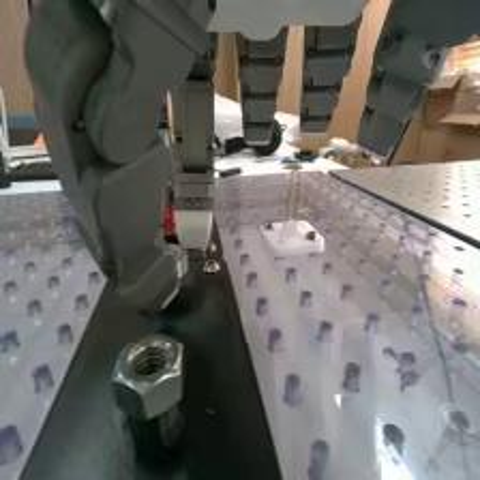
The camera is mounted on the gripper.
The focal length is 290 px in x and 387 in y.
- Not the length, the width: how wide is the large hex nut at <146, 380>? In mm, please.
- approx. 18 millimeters
